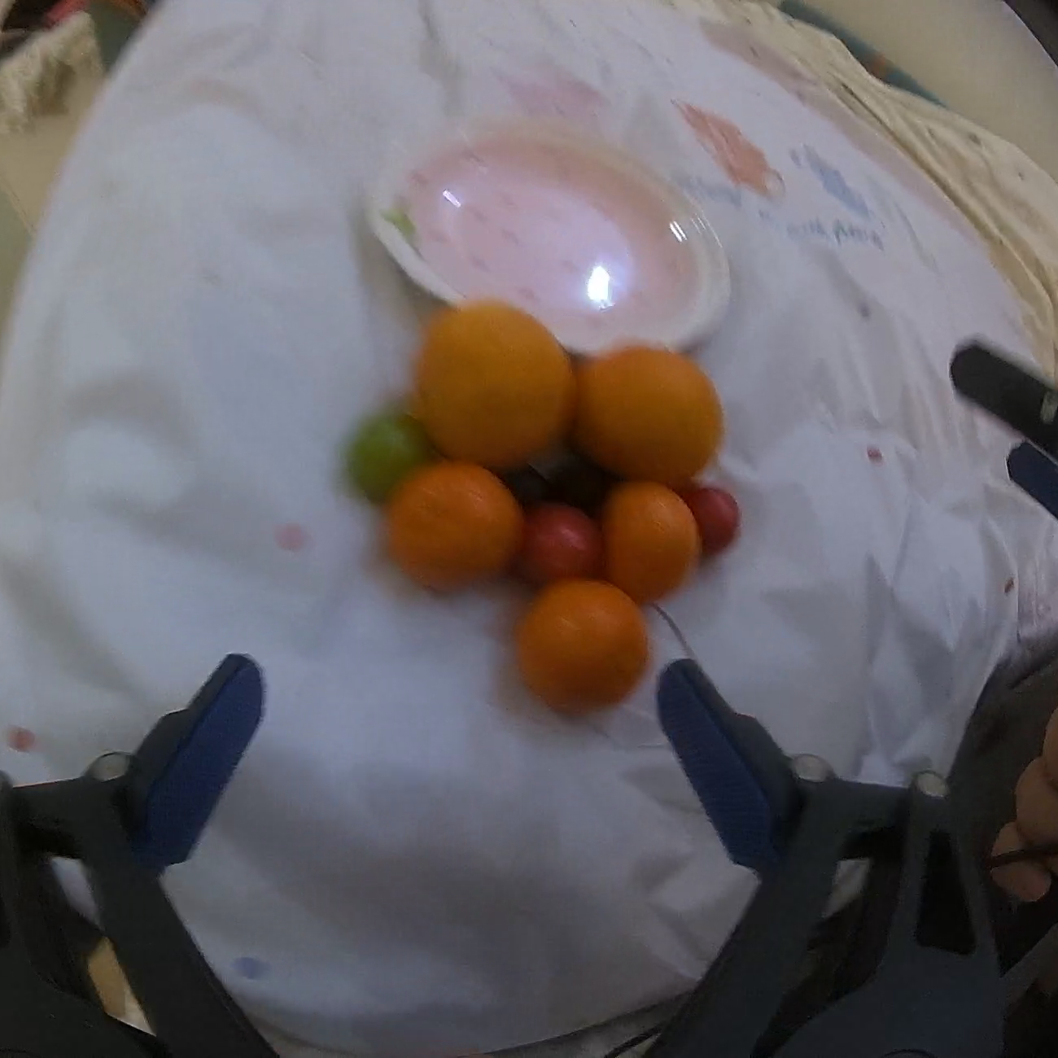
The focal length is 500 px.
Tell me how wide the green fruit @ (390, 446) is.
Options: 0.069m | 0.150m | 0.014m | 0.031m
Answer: 0.031m
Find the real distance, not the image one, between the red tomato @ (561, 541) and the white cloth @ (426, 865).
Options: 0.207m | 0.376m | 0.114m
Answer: 0.114m
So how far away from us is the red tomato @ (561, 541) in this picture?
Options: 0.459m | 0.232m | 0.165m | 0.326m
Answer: 0.165m
